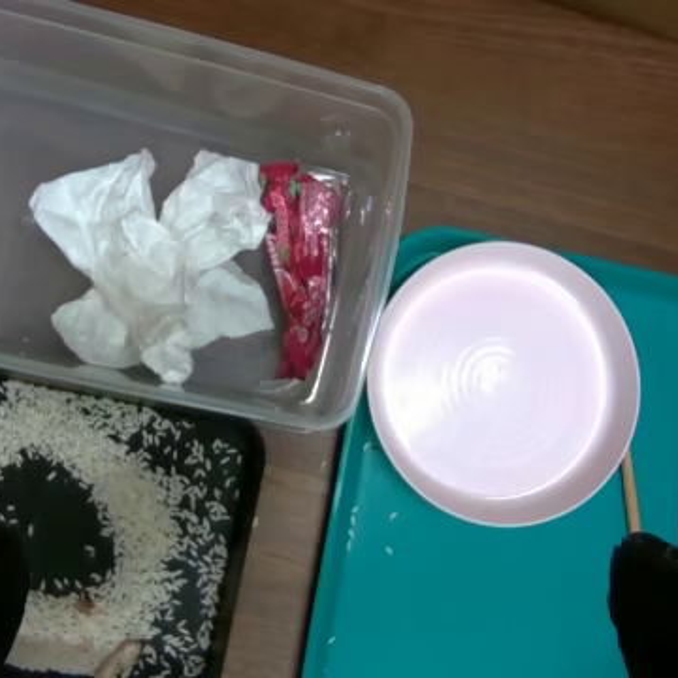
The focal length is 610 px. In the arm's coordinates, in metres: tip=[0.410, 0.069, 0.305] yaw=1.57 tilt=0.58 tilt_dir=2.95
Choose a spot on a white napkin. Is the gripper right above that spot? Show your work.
White napkin: pixel (149, 264)
Where the gripper would land: (258, 447)
Offset right in the image ≈ -0.067 m
Offset up in the image ≈ 0.108 m
Image right, in the arm's axes = (cos(yaw), sin(yaw)) = (cos(1.57), sin(1.57)) = (0.001, 1.000)
Image up, in the arm's axes = (-sin(yaw), cos(yaw)) = (-1.000, 0.001)
Move = offset right · image right + offset up · image up = -0.067 · (0.001, 1.000) + 0.108 · (-1.000, 0.001) = (-0.108, -0.067) m
New position = tip + move = (0.410, 0.069) + (-0.108, -0.067) = (0.302, 0.002) m
Length of the move = √((-0.108)² + (-0.067)²) = 0.127 m
Lined up (within 0.02 m)? 0.127 ≥ 0.02, so no
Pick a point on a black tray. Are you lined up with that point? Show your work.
Black tray: pixel (236, 564)
Where the gripper would land: (258, 447)
Offset right in the image ≈ -0.012 m
Offset up in the image ≈ -0.073 m
Image right, in the arm's axes = (cos(yaw), sin(yaw)) = (cos(1.57), sin(1.57)) = (0.001, 1.000)
Image up, in the arm's axes = (-sin(yaw), cos(yaw)) = (-1.000, 0.001)
Move = offset right · image right + offset up · image up = -0.012 · (0.001, 1.000) + (-0.073) · (-1.000, 0.001) = (0.073, -0.012) m
New position = tip + move = (0.410, 0.069) + (0.073, -0.012) = (0.483, 0.057) m
Length of the move = √(0.073² + (-0.012)²) = 0.074 m
Lined up (within 0.02 m)? 0.074 ≥ 0.02, so no
